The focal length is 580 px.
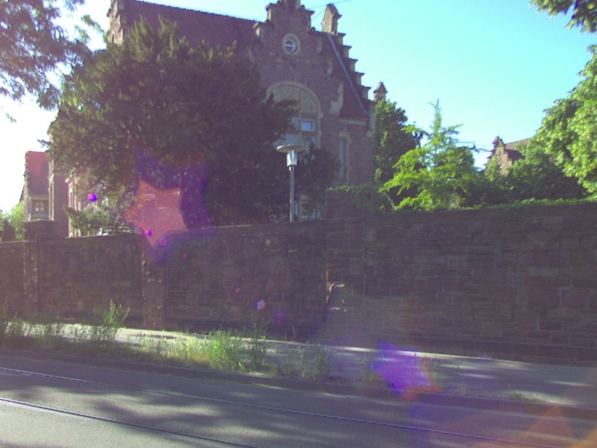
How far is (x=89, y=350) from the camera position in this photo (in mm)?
9339

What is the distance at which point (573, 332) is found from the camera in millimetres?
8995

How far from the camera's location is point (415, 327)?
10107 mm

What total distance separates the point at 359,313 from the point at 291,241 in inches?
74.4

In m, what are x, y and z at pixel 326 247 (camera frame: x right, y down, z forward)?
(0.50, 0.43, 11.00)

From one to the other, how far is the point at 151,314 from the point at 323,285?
4.40 metres

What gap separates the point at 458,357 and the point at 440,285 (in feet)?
3.94

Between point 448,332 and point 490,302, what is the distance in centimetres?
81

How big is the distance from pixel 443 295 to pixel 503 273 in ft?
3.10

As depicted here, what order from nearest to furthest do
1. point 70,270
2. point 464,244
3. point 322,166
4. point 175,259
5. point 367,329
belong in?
1. point 464,244
2. point 367,329
3. point 175,259
4. point 70,270
5. point 322,166

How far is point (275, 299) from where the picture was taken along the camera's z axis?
37.5 feet

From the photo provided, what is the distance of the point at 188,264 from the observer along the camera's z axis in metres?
12.6

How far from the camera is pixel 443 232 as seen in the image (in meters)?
9.99

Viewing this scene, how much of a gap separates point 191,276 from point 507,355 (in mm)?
6463

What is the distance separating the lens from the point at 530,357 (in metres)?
9.14

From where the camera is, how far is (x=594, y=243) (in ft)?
29.4

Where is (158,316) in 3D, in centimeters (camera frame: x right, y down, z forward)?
(-320, 205, 1284)

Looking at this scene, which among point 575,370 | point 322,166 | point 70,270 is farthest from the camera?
point 322,166

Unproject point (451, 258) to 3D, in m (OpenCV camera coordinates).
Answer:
(2.44, 0.56, 9.90)

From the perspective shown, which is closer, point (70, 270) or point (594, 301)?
point (594, 301)

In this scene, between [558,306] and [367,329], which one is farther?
[367,329]

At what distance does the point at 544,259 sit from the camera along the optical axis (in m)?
9.22

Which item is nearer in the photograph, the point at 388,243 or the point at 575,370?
the point at 575,370
